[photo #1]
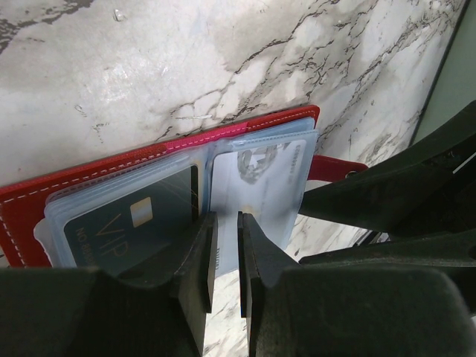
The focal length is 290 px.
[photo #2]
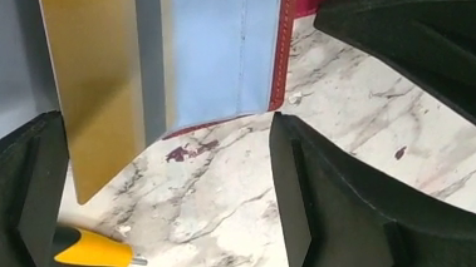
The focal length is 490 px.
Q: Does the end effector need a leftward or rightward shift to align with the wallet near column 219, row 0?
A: right
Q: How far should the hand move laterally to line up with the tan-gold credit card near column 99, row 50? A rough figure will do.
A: 21 mm left
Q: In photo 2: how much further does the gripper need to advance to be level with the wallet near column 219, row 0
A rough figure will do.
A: 48 mm
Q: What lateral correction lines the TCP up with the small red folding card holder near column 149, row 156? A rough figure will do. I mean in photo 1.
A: 28 mm left
